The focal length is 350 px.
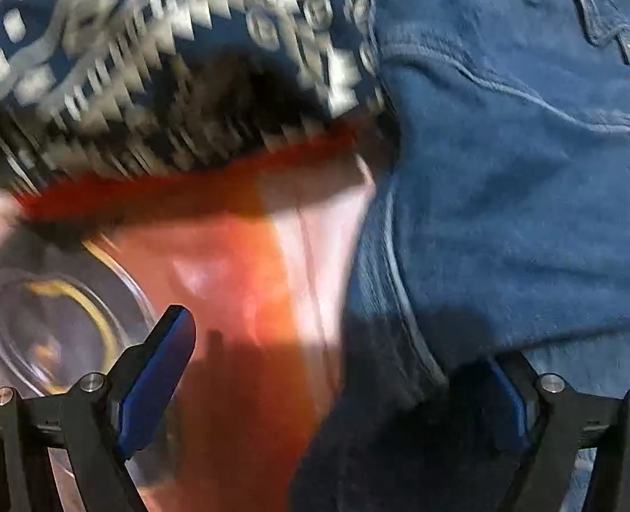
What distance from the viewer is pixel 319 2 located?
10.9 cm

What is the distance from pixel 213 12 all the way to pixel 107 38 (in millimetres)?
36

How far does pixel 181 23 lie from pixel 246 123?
58 millimetres

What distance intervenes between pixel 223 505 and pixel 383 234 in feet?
0.436

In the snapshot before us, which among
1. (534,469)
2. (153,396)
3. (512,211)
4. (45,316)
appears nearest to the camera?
(534,469)

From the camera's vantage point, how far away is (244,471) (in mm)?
130

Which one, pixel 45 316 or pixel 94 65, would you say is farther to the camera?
pixel 45 316

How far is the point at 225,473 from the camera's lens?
0.420ft

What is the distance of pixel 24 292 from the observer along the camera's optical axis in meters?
0.135

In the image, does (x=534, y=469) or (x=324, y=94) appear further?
(x=324, y=94)

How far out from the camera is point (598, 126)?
0.407ft

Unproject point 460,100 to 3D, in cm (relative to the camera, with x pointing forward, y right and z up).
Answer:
(11.3, 5.4, 5.6)

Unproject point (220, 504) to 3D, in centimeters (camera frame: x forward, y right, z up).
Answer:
(12.2, -4.1, -11.0)

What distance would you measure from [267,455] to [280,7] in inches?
7.00

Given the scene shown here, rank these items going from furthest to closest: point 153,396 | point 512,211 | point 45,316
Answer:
1. point 45,316
2. point 512,211
3. point 153,396

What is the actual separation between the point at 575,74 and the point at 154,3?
209 mm

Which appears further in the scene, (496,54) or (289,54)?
(496,54)

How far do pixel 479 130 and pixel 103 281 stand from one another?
6.87 inches

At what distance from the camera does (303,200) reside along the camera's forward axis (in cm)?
18.7

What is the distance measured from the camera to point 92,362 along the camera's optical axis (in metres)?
0.126

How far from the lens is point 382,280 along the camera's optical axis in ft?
0.364

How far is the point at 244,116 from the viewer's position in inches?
5.10

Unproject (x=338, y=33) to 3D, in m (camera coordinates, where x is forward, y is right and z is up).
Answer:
(0.111, 0.008, 0.082)
